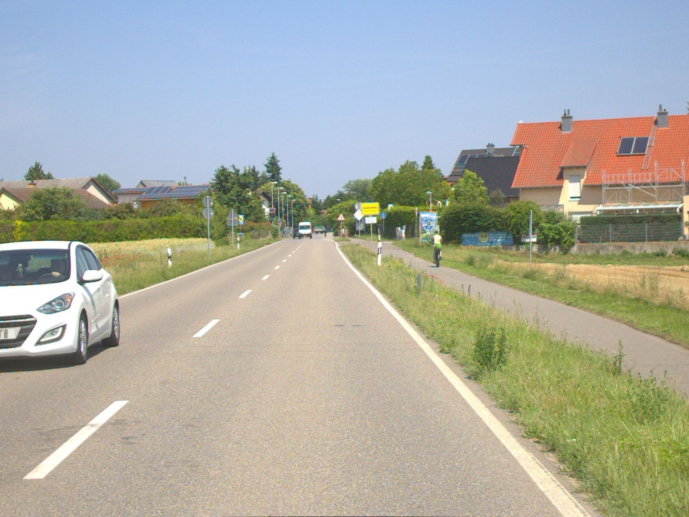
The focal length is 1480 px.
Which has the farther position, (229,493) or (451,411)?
(451,411)

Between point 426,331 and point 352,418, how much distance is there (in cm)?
988

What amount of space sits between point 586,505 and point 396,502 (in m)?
1.05

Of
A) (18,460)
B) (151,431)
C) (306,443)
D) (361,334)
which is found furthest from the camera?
(361,334)

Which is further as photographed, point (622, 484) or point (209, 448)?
point (209, 448)

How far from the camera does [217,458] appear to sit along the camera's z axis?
967cm

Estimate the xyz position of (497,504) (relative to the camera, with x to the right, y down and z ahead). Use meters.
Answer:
(0.85, 1.35, 8.17)

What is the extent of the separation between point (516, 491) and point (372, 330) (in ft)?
45.2

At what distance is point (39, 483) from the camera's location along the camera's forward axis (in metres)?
8.84

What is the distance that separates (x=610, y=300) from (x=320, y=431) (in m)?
25.5

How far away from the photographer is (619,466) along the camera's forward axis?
8.31 meters

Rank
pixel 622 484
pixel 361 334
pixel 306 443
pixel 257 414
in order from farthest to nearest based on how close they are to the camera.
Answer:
pixel 361 334
pixel 257 414
pixel 306 443
pixel 622 484

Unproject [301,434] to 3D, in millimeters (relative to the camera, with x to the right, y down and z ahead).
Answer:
(-315, 1285, 10847)

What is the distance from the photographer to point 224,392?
13.7 m

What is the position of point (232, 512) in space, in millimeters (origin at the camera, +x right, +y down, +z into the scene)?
(-601, 1347, 7898)

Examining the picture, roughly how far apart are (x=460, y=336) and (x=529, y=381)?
18.6 ft

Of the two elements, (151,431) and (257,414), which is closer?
(151,431)

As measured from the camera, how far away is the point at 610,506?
317 inches

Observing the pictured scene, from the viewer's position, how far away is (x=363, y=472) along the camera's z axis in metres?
9.17

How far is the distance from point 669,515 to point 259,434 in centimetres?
426

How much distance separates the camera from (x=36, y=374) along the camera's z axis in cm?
1589

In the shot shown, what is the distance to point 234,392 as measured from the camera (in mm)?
13657

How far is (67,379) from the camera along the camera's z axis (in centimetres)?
1522
